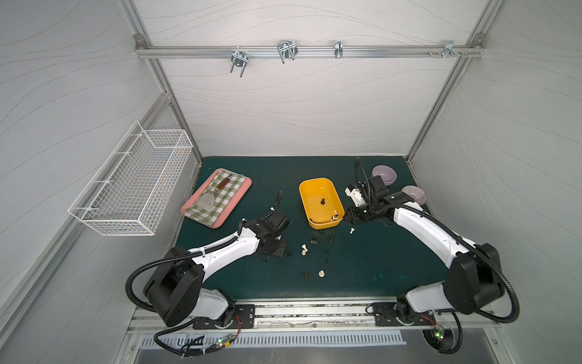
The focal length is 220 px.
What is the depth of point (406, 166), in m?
1.225
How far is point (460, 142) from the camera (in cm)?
90.7
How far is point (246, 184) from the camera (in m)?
1.113
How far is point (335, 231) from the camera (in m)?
0.954
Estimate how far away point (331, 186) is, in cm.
104.9
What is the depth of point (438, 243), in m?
0.487
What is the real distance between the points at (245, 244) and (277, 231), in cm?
14.6
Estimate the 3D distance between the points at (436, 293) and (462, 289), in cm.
12.4
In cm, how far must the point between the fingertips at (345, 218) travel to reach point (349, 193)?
11.1
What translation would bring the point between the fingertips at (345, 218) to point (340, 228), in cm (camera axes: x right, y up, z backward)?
0.3, -6.2, -10.3
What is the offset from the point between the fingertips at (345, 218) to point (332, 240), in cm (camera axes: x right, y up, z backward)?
-3.9, -10.5, -6.4
